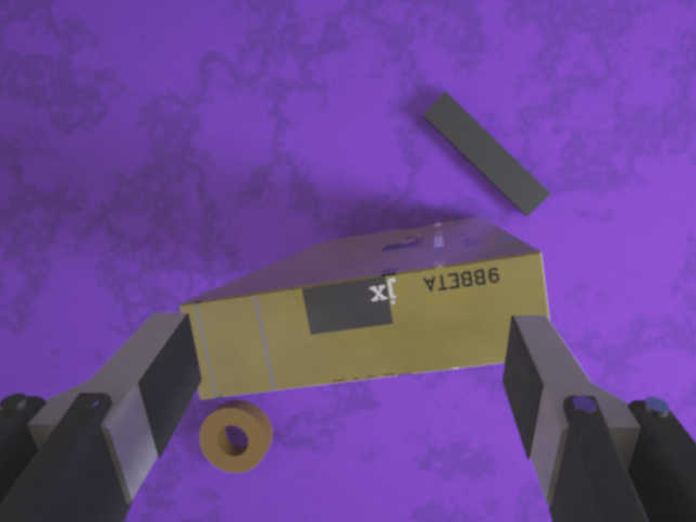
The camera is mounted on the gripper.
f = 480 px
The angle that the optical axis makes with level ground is 77°.
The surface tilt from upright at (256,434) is 90°.
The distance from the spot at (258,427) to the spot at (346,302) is 32.5 cm.
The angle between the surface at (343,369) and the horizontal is 0°.
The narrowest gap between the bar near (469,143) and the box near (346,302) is 2.7 cm.
